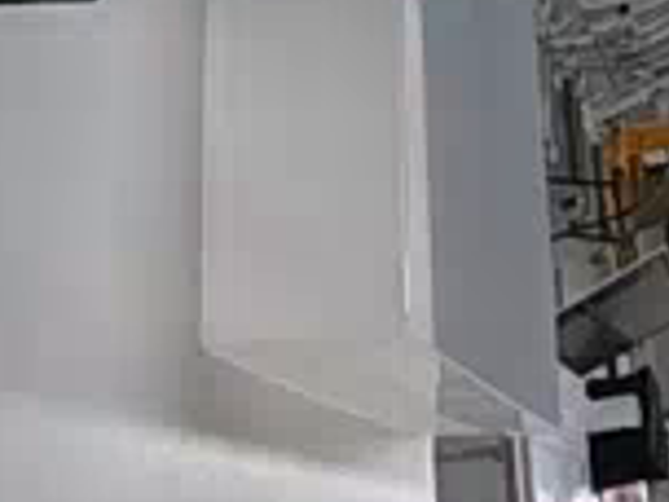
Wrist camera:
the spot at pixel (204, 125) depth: 46.7cm.
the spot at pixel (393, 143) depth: 40.1cm.
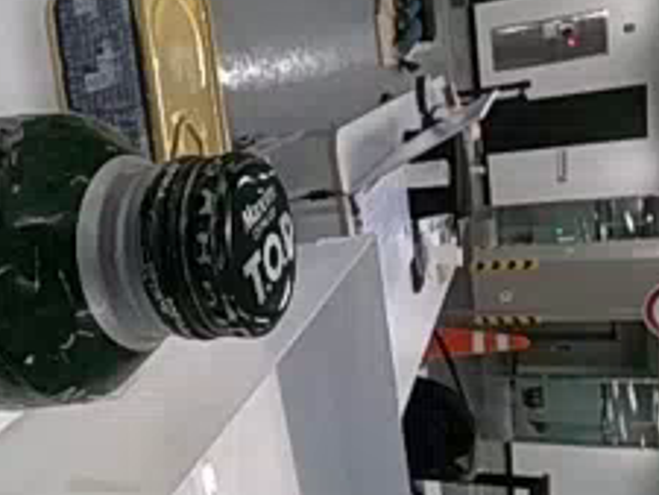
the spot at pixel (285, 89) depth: 307.6cm.
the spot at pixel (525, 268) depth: 827.3cm.
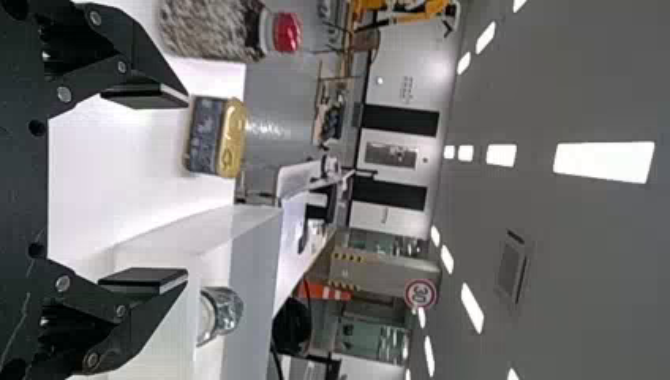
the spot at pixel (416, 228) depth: 1073.0cm.
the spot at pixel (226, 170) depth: 42.4cm.
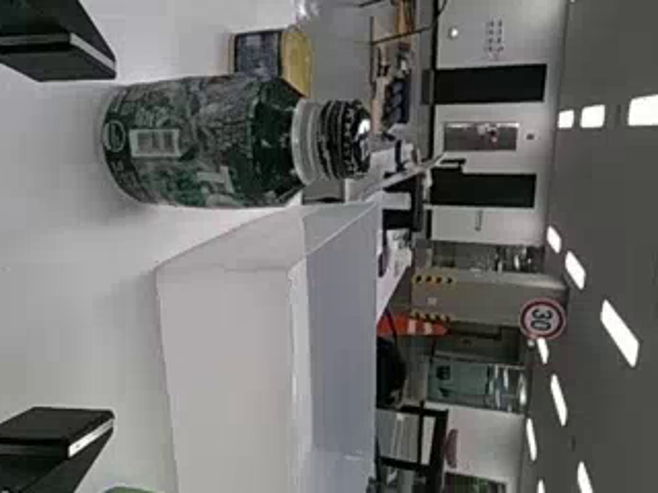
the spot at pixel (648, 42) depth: 470.2cm.
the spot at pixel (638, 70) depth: 494.9cm.
